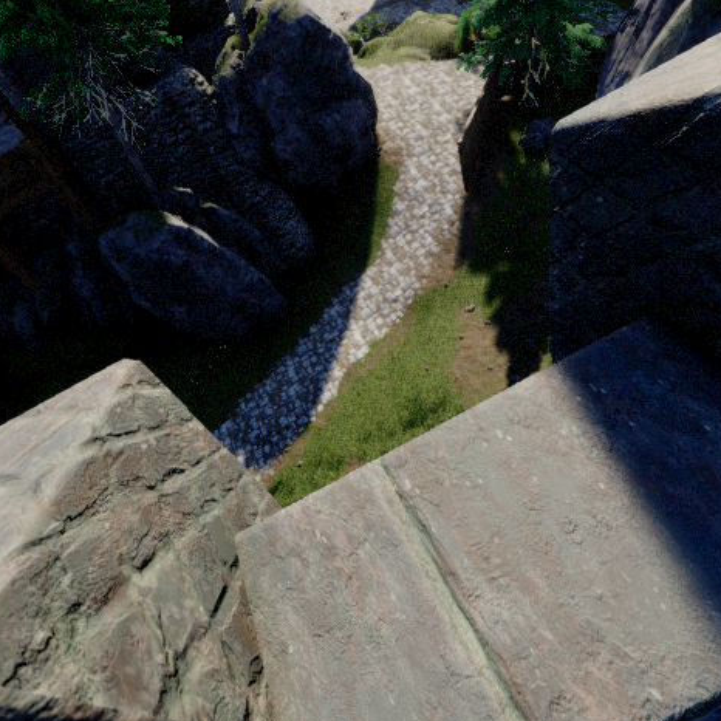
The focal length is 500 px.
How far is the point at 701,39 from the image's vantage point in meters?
14.4

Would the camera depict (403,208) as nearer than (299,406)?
No

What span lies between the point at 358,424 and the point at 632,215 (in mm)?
14385

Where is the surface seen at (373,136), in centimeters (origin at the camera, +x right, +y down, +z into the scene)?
(47, -938, 2180)

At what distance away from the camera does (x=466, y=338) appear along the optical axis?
1681cm

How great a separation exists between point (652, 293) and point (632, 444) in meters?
0.54

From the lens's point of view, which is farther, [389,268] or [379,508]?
[389,268]

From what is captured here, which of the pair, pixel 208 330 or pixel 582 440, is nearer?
pixel 582 440

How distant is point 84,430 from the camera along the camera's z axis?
45.7 inches

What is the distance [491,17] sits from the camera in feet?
64.1

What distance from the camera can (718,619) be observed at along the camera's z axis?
115cm

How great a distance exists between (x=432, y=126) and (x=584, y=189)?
23.1m

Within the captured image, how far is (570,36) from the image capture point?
19615 millimetres

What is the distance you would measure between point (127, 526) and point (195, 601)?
28 centimetres

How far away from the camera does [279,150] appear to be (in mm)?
18646

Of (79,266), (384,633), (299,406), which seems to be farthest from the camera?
(79,266)

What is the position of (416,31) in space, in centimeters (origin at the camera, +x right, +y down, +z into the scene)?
(279, -1686, 2710)

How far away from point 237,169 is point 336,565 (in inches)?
795

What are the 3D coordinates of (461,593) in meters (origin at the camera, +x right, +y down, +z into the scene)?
(0.28, 0.64, 1.34)

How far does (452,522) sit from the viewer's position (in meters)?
1.48

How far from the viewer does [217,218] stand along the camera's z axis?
18466 millimetres

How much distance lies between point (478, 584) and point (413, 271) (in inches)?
722

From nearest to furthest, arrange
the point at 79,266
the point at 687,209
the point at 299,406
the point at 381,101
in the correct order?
1. the point at 687,209
2. the point at 299,406
3. the point at 79,266
4. the point at 381,101
